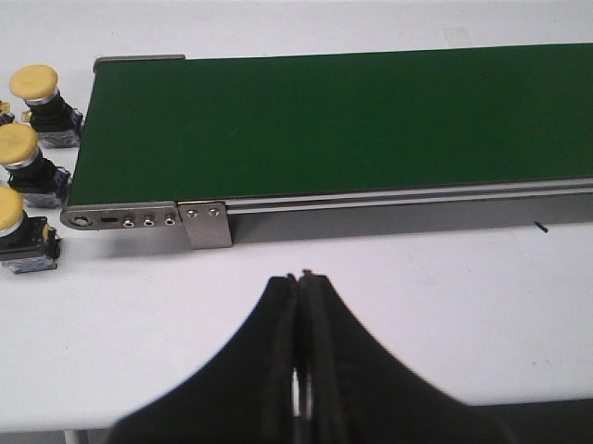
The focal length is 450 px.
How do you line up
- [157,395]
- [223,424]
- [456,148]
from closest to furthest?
[223,424] < [157,395] < [456,148]

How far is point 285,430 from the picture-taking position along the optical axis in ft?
0.212

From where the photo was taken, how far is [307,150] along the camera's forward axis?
1.160ft

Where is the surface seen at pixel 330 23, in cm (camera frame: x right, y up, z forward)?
(4.0, 21.4, 54.9)

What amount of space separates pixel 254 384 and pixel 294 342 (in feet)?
0.086

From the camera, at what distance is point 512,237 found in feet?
1.304

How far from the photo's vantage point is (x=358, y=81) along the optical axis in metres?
0.396

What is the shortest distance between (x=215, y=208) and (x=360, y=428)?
280 mm

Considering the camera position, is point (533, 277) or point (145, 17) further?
point (145, 17)

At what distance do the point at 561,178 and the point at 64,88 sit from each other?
18.62 inches

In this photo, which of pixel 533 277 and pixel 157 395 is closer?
pixel 157 395

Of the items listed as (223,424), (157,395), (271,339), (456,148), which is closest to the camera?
(223,424)

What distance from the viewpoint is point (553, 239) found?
1.303ft

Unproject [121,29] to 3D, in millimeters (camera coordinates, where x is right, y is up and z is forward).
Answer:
(-203, 200, 531)

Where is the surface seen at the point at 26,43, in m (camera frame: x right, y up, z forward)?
(-0.303, 0.177, 0.513)

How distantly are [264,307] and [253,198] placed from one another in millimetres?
233

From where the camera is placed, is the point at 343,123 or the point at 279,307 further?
the point at 343,123

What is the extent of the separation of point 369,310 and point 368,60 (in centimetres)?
22.0

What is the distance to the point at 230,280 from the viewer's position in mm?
369

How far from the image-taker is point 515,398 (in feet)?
1.071

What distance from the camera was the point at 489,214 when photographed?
409 millimetres

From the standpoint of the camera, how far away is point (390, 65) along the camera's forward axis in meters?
0.409

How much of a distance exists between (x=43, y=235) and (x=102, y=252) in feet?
0.159
